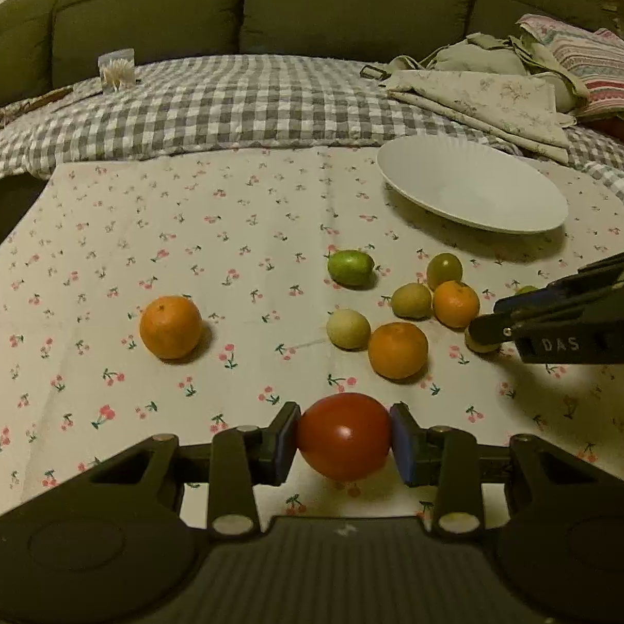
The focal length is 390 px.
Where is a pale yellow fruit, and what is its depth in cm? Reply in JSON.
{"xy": [349, 329], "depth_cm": 23.7}
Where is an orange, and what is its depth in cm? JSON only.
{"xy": [397, 348], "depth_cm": 22.0}
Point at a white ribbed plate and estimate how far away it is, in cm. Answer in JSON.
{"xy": [475, 185], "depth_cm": 41.5}
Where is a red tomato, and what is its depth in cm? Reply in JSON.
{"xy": [343, 436], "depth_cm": 12.7}
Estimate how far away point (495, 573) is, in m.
0.047
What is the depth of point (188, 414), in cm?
20.7
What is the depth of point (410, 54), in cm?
76.5
